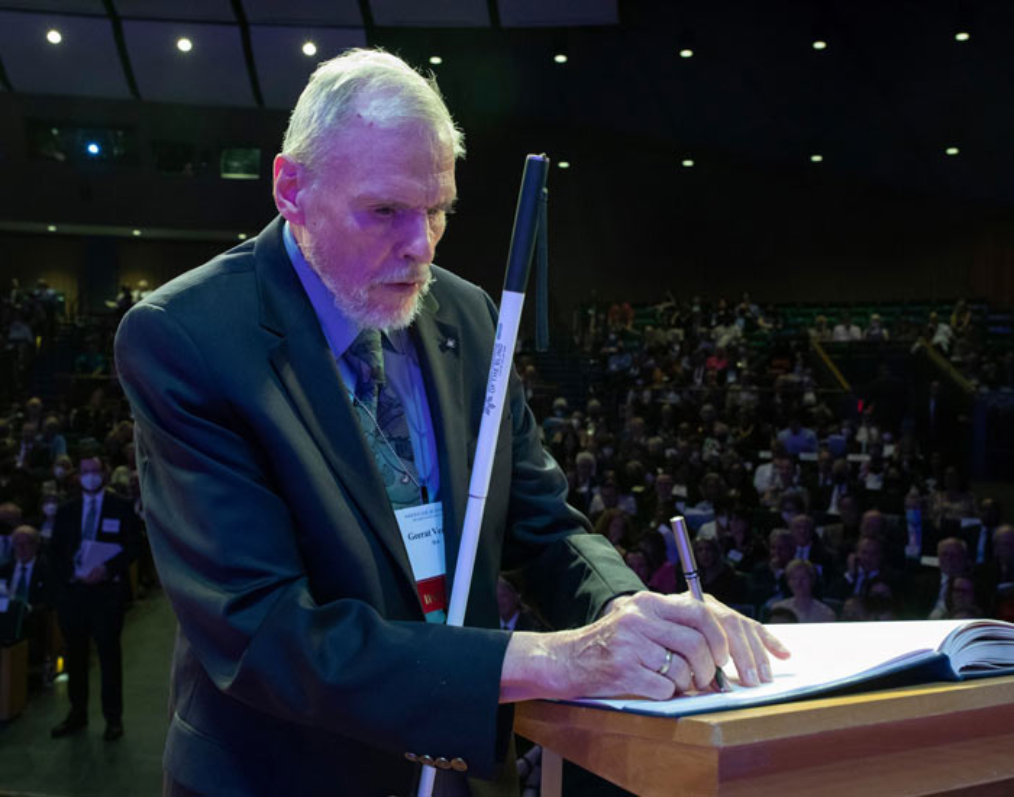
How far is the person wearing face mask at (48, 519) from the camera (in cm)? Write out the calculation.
Endpoints: (51, 492), (46, 539)
Real span: about 37.2 cm
Apparent span = sqrt((51 - 46)^2 + (539 - 492)^2) = 47 px
Focal length: about 1040 px
Distance = focal length * real span / apparent span = 1040 * 37.2 / 47 = 823.1 cm
